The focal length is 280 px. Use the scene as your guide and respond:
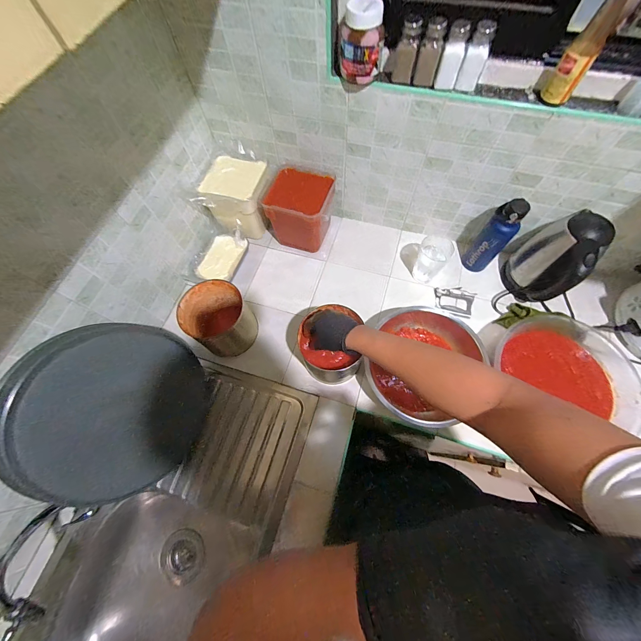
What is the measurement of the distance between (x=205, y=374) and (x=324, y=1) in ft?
2.647

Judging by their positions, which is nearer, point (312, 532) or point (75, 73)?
point (75, 73)

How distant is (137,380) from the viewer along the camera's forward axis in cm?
63.1

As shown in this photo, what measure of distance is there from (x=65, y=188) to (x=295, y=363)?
57.9 cm

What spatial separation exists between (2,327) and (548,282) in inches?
43.49

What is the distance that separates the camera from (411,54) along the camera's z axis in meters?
0.520

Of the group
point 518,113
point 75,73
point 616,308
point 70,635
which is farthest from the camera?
point 616,308

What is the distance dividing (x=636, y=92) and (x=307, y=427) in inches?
35.95

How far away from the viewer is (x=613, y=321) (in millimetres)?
740

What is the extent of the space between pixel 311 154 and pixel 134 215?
47.3 centimetres

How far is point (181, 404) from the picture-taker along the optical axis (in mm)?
687

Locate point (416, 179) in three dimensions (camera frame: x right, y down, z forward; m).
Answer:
(0.253, -0.373, 0.732)

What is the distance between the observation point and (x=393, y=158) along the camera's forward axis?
27.51 inches

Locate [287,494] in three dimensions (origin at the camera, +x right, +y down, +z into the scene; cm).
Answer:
(-7.6, 40.2, 63.7)

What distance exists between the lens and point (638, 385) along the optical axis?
1.954ft

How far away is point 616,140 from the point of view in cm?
52.6

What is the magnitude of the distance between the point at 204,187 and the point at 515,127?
0.758 meters

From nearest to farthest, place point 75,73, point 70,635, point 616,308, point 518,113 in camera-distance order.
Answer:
point 75,73 → point 518,113 → point 70,635 → point 616,308

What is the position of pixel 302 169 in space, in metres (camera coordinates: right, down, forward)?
(-0.054, -0.440, 0.807)

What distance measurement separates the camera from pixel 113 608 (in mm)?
666

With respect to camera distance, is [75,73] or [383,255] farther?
[383,255]

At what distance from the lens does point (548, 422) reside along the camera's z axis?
28.0 cm

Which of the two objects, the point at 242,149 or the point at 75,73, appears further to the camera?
the point at 242,149
